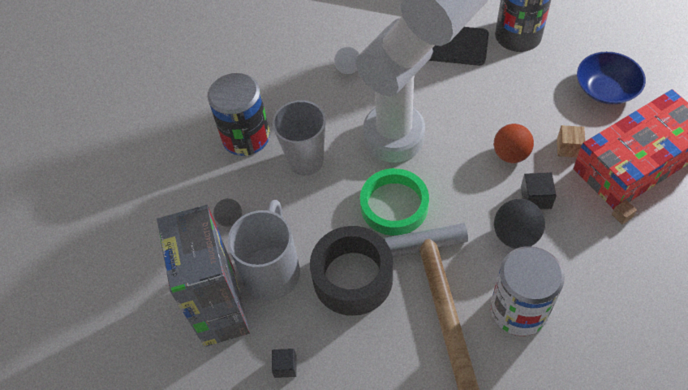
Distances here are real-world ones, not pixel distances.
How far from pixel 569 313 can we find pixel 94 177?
70.3 cm

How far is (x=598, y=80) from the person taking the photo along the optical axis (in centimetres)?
113.0

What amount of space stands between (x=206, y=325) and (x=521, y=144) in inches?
19.36

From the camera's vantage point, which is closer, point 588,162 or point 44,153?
point 588,162

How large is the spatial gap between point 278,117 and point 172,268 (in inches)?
11.81

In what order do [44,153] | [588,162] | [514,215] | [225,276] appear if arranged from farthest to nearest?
[44,153]
[588,162]
[514,215]
[225,276]

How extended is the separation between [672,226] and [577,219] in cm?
12.6

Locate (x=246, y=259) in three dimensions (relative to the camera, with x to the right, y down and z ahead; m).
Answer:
(-0.133, 0.088, 0.992)

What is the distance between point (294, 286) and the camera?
38.47 inches

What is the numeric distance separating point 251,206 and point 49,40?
506mm

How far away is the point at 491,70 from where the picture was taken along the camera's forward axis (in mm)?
1158

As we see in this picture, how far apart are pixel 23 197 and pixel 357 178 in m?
0.494

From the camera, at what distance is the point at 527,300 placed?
2.737ft

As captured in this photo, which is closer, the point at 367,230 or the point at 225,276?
the point at 225,276

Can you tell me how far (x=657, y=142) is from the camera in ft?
3.246

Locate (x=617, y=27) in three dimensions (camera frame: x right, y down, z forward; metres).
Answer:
(0.446, -0.273, 1.191)

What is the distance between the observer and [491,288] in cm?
96.1

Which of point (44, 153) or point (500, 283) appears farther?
point (44, 153)

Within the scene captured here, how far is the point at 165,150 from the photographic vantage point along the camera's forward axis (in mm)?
1110

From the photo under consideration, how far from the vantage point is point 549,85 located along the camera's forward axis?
1.135 metres

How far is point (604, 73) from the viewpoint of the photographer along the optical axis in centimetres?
113.5

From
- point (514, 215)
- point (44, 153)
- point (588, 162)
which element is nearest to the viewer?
point (514, 215)

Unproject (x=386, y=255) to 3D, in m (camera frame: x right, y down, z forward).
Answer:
(0.055, 0.078, 0.942)
